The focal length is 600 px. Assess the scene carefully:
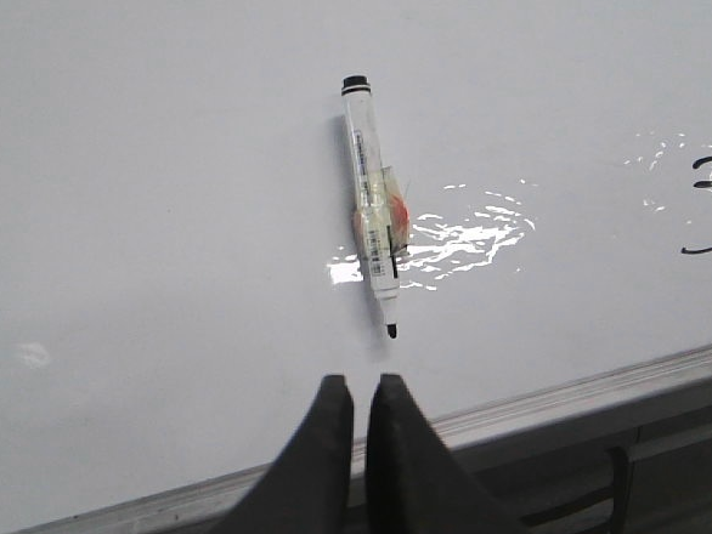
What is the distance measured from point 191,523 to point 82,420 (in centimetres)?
7.5

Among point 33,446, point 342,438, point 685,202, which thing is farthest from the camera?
point 685,202

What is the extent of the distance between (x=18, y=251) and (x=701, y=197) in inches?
14.71

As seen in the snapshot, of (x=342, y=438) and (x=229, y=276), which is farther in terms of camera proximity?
(x=229, y=276)

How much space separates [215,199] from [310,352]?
9.5 centimetres

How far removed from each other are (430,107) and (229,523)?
0.968 ft

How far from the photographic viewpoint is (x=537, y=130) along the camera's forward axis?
33.9 centimetres

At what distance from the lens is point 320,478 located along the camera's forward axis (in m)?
0.078

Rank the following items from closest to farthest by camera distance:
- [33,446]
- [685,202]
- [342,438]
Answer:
[342,438] → [33,446] → [685,202]

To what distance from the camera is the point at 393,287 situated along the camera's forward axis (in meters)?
0.303

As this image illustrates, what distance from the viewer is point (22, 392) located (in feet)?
0.992

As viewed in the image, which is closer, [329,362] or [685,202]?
[329,362]

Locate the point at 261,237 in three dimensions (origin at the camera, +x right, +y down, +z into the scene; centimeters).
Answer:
(-5.0, -1.6, 31.8)

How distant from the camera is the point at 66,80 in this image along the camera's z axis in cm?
30.8

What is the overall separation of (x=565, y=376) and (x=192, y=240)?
8.54 inches

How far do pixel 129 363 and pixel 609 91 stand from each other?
0.995 feet

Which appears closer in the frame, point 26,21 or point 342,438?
point 342,438

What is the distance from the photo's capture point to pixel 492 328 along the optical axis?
333mm

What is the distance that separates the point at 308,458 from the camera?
83 mm

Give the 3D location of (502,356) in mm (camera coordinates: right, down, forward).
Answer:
(81, 49, 333)

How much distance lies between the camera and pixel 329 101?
32.5 cm

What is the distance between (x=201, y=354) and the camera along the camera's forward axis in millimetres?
313

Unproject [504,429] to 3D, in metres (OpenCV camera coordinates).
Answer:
(0.081, 0.088, 0.329)
